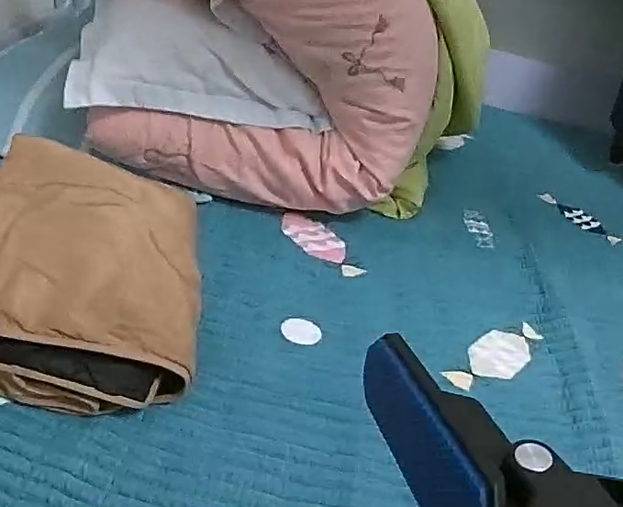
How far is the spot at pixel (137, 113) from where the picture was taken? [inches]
26.8
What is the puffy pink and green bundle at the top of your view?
Folded-up bedding, like a quilt
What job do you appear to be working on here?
I seem to be folding or tidying a tan piece of clothing on a bed.
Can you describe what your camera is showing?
A folded tan piece of clothing lies on a teal bed cover with candy-like patterns, near a bundle of pink, white and green bedding, with part of a blue and black gripper in the foreground.
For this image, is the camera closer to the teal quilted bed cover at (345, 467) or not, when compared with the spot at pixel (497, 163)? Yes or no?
yes
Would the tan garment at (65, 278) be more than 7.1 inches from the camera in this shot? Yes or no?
yes
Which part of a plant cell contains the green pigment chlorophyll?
The chloroplast
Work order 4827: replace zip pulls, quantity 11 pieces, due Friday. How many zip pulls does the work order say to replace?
The work order says to replace 11 pieces.
